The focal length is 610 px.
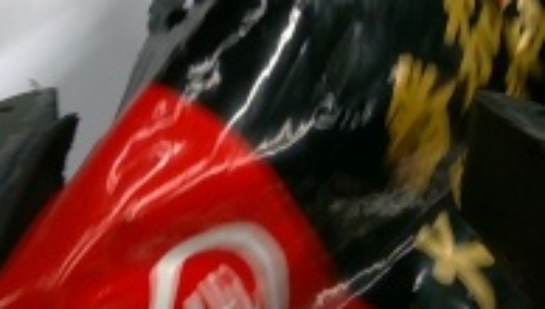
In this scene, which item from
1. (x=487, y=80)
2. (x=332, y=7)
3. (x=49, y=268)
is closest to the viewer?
(x=49, y=268)

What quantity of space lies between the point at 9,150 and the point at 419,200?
0.194ft

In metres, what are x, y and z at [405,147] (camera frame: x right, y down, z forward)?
(0.020, -0.001, 0.094)

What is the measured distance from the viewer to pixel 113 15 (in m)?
0.15

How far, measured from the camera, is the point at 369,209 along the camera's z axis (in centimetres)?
8.8

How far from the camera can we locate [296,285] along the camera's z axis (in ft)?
0.26

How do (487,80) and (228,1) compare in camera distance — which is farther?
(487,80)

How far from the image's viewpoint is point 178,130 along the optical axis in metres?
0.07

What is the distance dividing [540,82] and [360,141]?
0.196 feet

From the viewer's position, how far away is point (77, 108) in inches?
5.21

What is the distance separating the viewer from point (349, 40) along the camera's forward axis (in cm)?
8.7

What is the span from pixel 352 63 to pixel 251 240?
0.03 meters

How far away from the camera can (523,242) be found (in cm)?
8.2

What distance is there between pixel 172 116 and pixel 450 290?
4.5 cm

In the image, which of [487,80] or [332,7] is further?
[487,80]

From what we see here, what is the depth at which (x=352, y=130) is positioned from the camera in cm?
8.6

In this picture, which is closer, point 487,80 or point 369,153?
point 369,153

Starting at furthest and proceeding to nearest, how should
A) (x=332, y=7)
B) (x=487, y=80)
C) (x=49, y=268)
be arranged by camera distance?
1. (x=487, y=80)
2. (x=332, y=7)
3. (x=49, y=268)

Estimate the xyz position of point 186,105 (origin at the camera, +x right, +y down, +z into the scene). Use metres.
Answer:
(-0.011, -0.006, 0.075)

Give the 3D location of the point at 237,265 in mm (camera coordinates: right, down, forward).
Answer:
(-4, 13, 73)

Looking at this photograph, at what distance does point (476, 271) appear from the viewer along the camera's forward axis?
91 millimetres

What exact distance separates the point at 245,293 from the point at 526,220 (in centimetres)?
3.7
